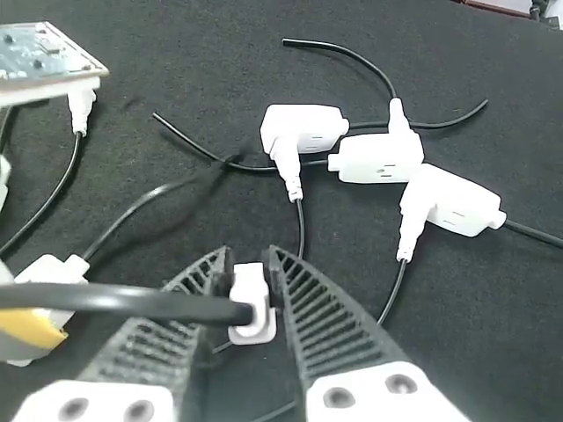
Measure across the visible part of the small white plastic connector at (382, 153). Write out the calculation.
Physical size ≈ 5.0 cm
Edge pixels: (348, 181), (412, 130)
Size in the image = √((412 - 348)² + (181 - 130)²) = 82 px
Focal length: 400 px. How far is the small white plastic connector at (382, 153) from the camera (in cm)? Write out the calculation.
Depth = focal length · physical size / size in the image = 400 · 5.0 / 82 = 24.4 cm
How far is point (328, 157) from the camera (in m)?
0.251
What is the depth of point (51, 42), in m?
0.139
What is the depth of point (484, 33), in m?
0.346
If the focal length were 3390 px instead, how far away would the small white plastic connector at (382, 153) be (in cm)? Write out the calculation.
Depth = focal length · physical size / size in the image = 3390 · 5.0 / 82 = 206.7 cm
